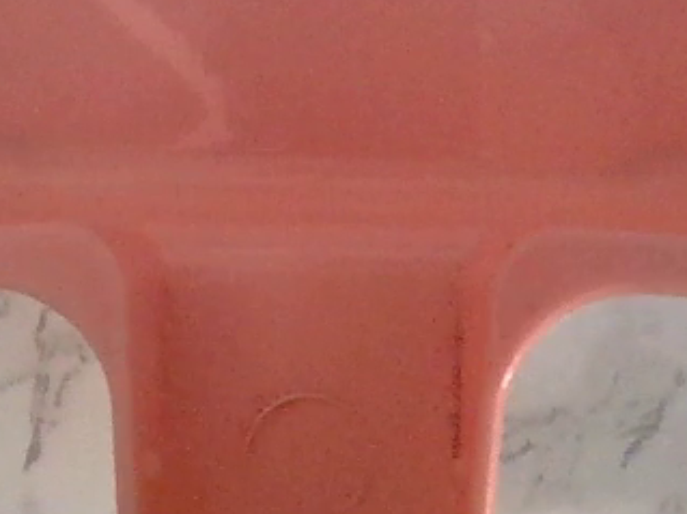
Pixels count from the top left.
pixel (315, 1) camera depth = 3.4 inches
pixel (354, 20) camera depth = 3.4 inches
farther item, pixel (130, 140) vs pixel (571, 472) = pixel (571, 472)
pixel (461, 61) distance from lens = 3.5 inches
